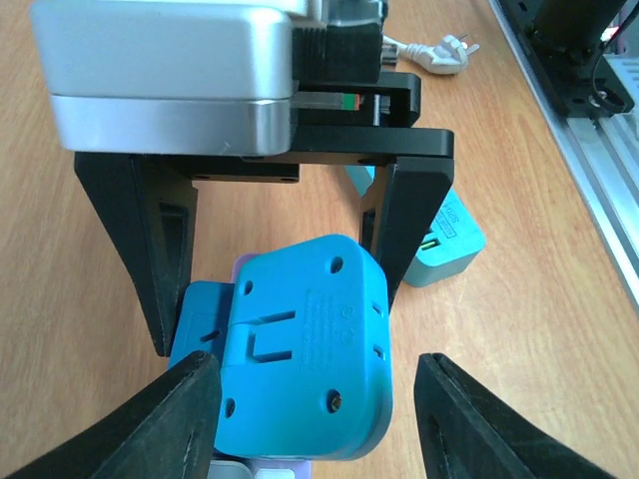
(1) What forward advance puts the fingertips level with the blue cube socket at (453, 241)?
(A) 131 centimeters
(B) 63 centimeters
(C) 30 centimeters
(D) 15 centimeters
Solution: (D) 15 centimeters
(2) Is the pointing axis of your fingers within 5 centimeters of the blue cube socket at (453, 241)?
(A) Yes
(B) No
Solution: (B) No
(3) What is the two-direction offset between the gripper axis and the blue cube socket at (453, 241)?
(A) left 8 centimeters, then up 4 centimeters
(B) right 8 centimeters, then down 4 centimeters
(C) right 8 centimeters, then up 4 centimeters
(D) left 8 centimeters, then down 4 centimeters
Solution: (B) right 8 centimeters, then down 4 centimeters
